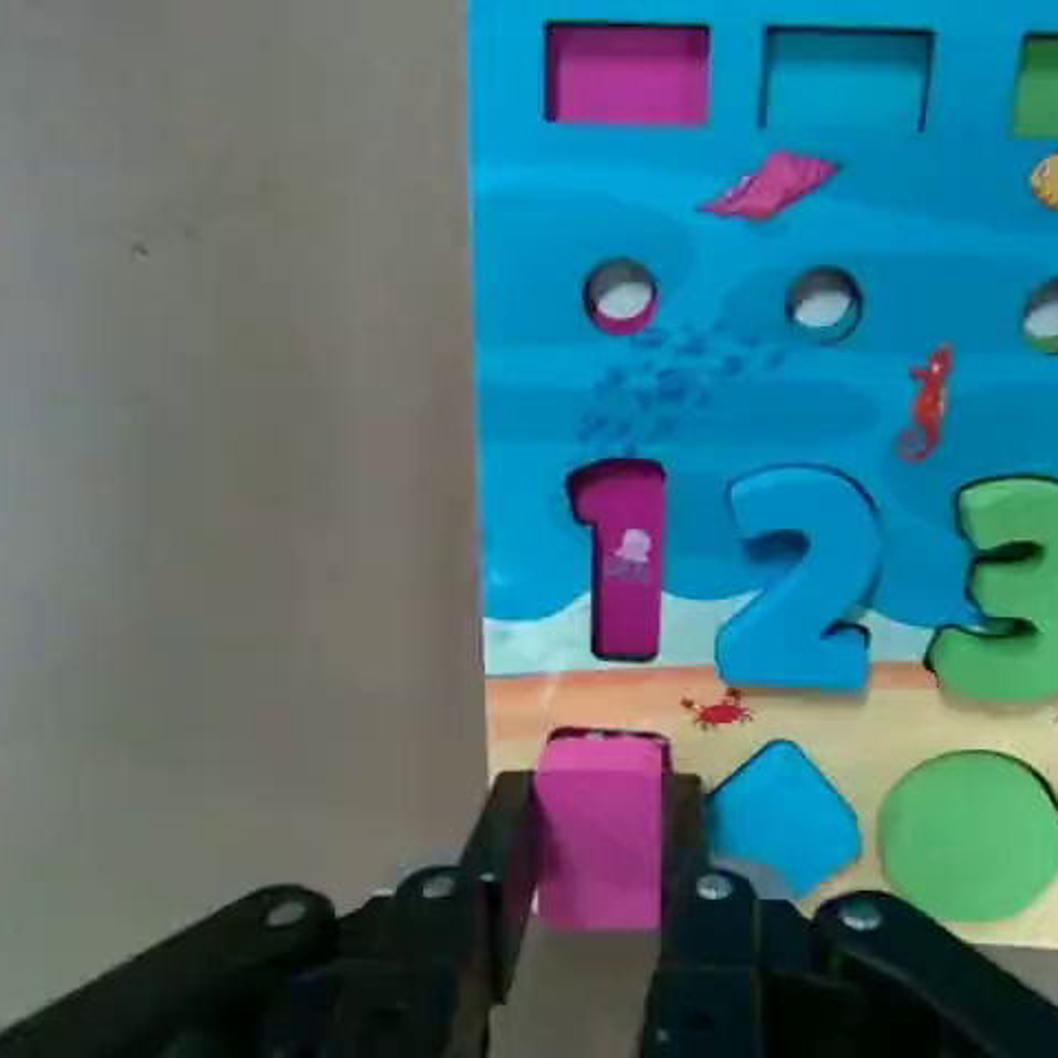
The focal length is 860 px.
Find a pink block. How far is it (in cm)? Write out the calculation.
Location: (600, 827)
Edges: (596, 930), (601, 733)
Size in the image = √((601 - 596)² + (930 - 733)²) = 197 px
True size ≈ 3.4 cm
Depth = focal length · true size / size in the image = 860 · 3.4 / 197 = 14.8 cm
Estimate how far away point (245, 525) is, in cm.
16.0
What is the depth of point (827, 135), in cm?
12.0
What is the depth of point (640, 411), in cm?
13.5
